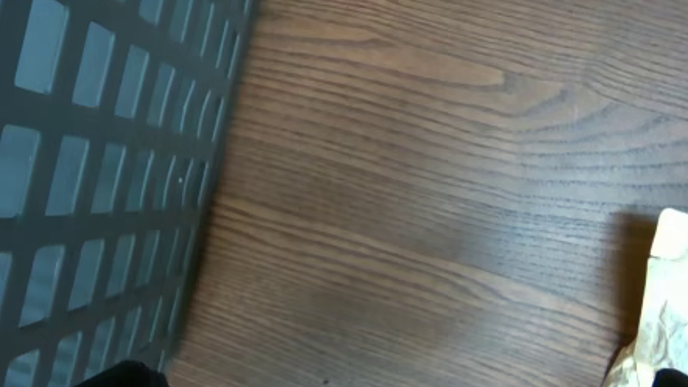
**Question:** The point at (7,28) to the point at (70,359), how far (millimeters)?
**Answer:** It's about 121 mm.

**Question:** What's the z-distance of the point at (190,123) from the camera (millimeters)?
**Answer:** 261 mm, roughly.

**Question:** Guess how far the point at (573,205) is from the lens. Give it in millimeters.
**Answer:** Its depth is about 296 mm.

**Question:** Between the point at (70,359) and the point at (441,338), which is at greater depth?
**Answer:** I'd go with the point at (441,338).

**Question:** So how far away from us is the point at (7,28) in this picture (millimeters)?
**Answer:** Roughly 137 mm.

**Question:** Estimate how far from the lens the point at (466,224) is. Give it in millimeters.
**Answer:** Somewhere near 308 mm.

**Question:** depth from camera for the point at (361,101)
Give it in millimeters.
**Answer:** Close to 321 mm.

